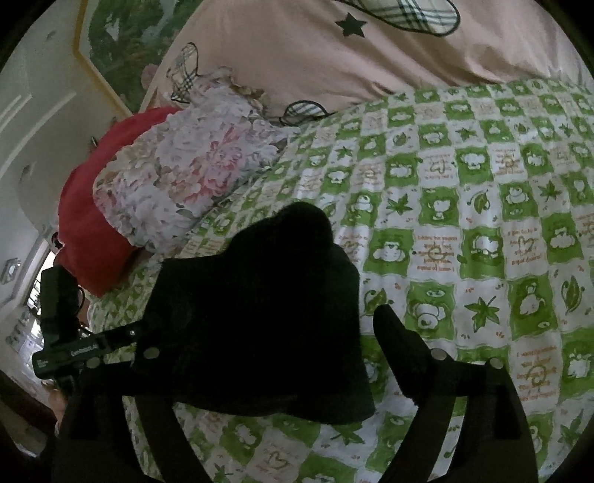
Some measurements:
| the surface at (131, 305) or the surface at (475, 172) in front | The surface at (475, 172) |
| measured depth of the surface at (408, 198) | 19.7 centimeters |
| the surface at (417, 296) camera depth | 14.7 centimeters |
